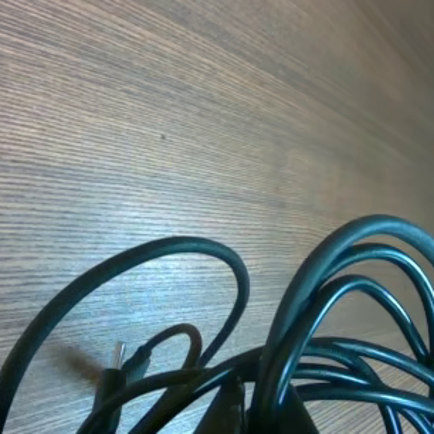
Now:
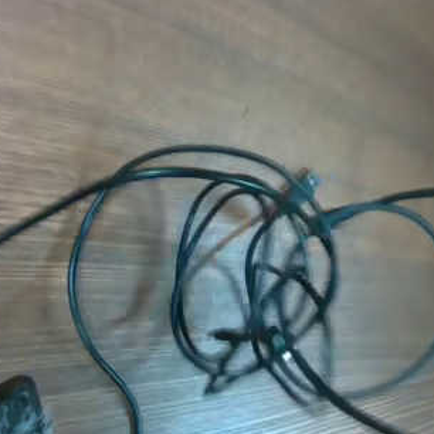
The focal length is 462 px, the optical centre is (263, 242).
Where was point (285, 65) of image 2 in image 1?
[200, 86]
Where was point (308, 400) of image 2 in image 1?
hidden
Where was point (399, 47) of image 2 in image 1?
[311, 58]
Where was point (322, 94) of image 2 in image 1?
[240, 113]
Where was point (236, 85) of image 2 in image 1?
[149, 112]
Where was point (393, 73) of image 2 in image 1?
[308, 85]
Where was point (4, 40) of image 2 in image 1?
out of view
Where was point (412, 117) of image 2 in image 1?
[328, 127]
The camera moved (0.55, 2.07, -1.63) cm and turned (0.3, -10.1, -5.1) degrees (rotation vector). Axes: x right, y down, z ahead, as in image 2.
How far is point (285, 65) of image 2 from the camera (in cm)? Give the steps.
In image 1: (200, 86)
Lens distortion: small
With the camera's turn undone = (200, 86) rotated by (-0.3, 10.1, 5.1) degrees = (296, 88)
Disparity in y = 88 − 65 = 23 px
Pixels from centre = 88 − 242 = -154 px
Depth = (focal length × move down − pixels from centre × move ahead) / disparity = (462 × 2.07 − (-154) × (-1.63)) / 23 = (956.34 − 251.02) / 23 = 705.32 / 23 = 30.7 cm
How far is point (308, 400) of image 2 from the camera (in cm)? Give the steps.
In image 1: hidden, so can't triangulate
Estimated depth ≈ 34.6 cm
